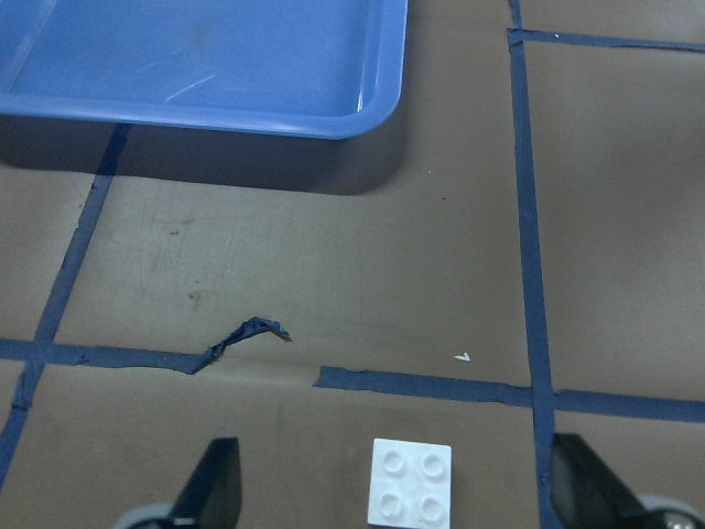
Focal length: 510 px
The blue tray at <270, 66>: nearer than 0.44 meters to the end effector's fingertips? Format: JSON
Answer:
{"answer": true}
